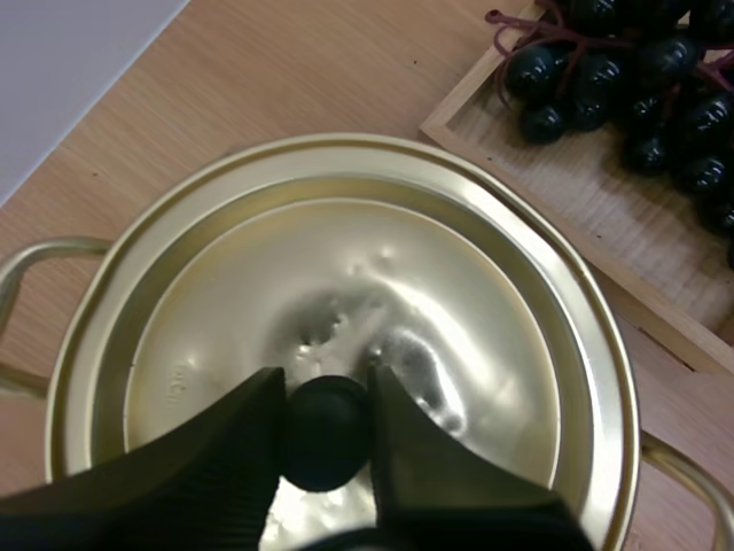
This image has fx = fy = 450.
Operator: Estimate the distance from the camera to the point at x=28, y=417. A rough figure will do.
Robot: It's about 213 mm away.
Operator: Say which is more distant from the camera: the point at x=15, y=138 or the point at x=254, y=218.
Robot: I think the point at x=15, y=138.
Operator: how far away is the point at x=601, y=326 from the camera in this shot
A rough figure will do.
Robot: Approximately 129 mm.
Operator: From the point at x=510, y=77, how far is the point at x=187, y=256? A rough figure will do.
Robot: It comes to 140 mm.
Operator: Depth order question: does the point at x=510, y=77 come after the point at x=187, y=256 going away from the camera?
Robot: Yes
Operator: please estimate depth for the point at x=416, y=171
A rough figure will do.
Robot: It's roughly 137 mm from the lens.
